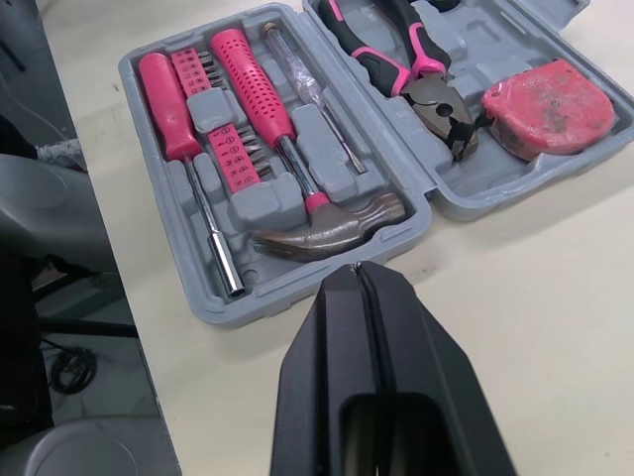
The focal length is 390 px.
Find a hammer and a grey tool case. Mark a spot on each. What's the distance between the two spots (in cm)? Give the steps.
Hammer: at (338, 230), depth ≈ 18.7 cm
Grey tool case: at (493, 40), depth ≈ 24.5 cm
Offset in the image plane ≈ 15.8 cm
Depth offset = 24.5 - 18.7 = 5.8 cm
Distance = sqrt(offset in the image plane^2 + depth offset^2) = sqrt(15.8^2 + 5.8^2) = 16.8 cm
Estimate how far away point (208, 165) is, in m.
0.213
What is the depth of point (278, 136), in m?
0.217
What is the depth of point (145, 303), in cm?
19.5
